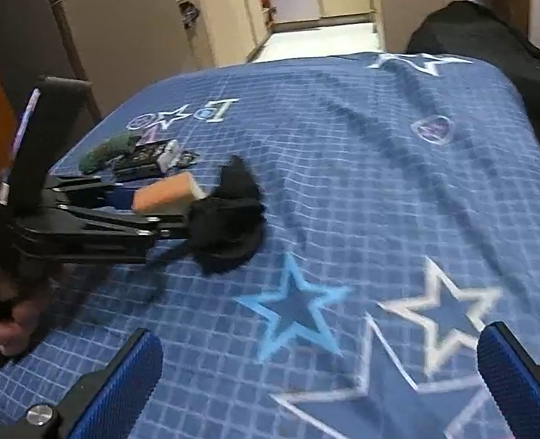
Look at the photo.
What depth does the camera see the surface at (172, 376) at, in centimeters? Roughly 20.3 cm
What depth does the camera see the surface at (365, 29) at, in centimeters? Roughly 265.4 cm
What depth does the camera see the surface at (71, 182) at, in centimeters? Roughly 29.2 cm
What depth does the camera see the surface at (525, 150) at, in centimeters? Roughly 28.3 cm
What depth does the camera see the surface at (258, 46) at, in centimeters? Roughly 261.8 cm
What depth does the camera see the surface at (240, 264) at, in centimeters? Roughly 25.9 cm
